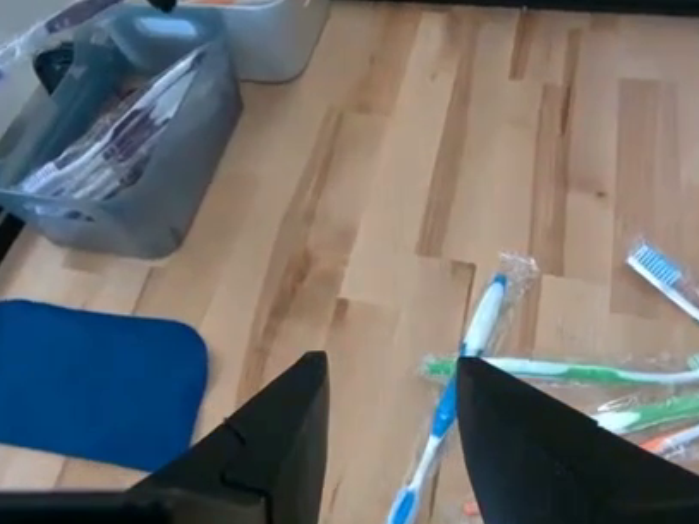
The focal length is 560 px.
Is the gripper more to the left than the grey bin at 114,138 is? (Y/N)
N
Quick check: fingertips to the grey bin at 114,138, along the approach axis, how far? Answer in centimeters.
33.9 centimeters
